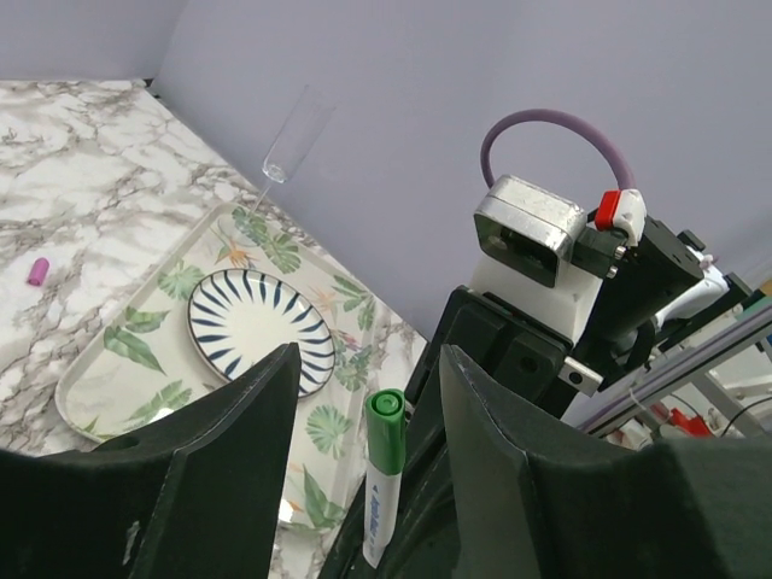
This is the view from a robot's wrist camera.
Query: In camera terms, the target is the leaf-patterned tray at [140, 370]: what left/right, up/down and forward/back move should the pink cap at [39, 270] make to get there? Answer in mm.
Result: right by 104 millimeters / down by 103 millimeters / forward by 1 millimeter
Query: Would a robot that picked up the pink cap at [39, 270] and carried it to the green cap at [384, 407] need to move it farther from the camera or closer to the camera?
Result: closer
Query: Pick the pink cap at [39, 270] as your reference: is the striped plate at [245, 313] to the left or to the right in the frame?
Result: right
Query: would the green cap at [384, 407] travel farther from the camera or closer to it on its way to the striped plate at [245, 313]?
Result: farther
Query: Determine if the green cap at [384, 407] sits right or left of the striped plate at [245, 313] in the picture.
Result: right
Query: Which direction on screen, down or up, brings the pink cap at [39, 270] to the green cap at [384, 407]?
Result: down
